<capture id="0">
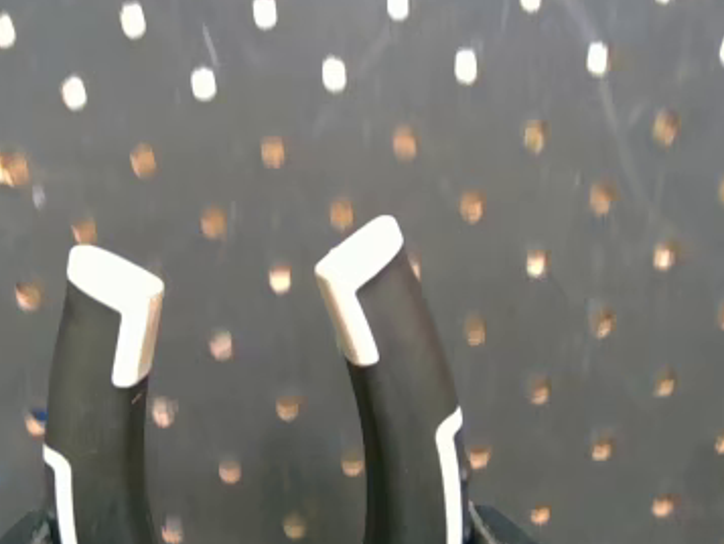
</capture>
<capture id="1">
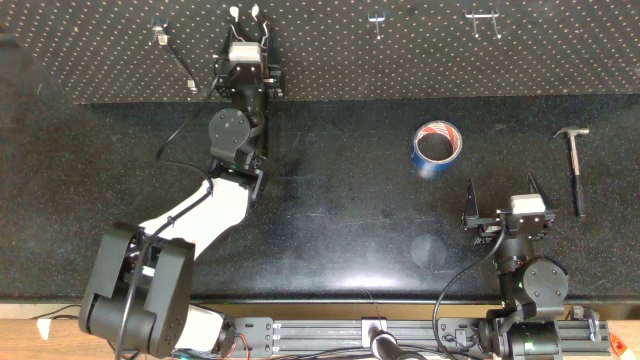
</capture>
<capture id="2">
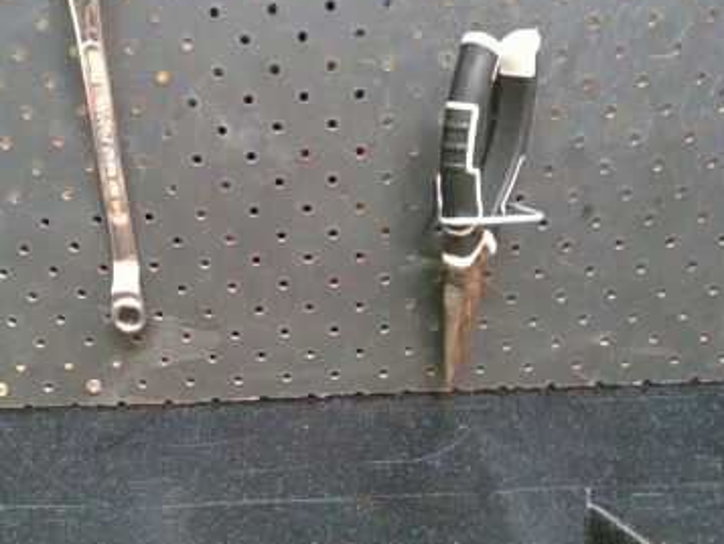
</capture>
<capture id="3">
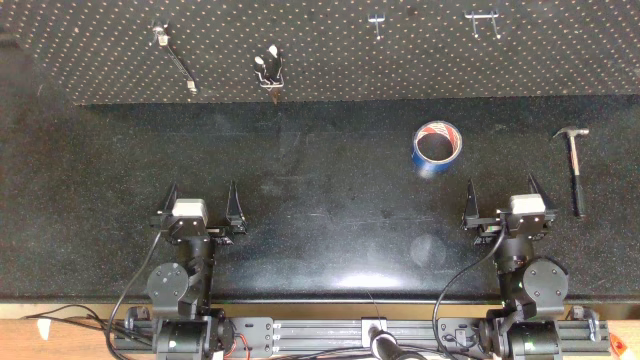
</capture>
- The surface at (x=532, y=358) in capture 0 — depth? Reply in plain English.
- 145 mm or so.
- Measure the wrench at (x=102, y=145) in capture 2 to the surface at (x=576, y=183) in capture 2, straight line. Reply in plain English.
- It's about 228 mm.
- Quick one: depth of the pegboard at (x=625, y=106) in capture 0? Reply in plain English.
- Approximately 147 mm.
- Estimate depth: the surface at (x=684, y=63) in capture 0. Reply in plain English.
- I'd say 149 mm.
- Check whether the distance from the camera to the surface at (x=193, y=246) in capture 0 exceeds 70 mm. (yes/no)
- yes
